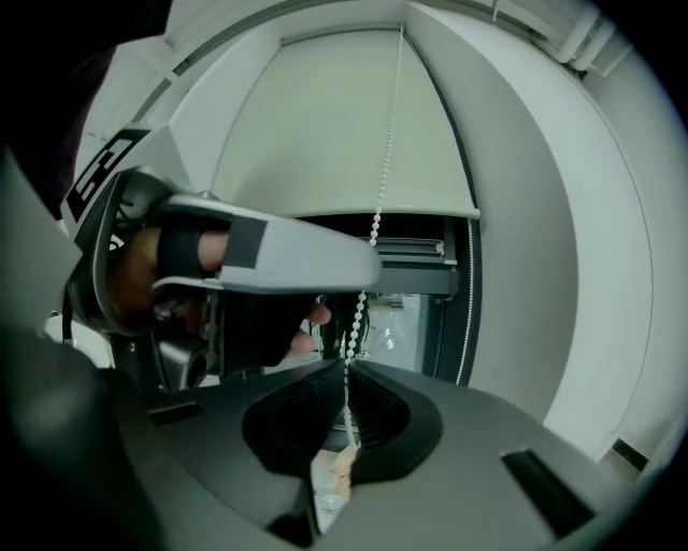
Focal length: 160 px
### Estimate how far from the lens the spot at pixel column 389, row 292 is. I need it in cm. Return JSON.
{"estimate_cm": 38.3}

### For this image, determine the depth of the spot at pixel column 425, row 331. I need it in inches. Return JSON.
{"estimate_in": 22.3}

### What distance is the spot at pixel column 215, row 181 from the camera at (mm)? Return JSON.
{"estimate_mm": 429}

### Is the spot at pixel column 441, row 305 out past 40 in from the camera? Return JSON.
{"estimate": false}

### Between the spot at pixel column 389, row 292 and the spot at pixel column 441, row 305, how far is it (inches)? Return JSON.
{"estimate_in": 8.0}

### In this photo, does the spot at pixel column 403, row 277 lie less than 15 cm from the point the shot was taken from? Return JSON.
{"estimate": false}

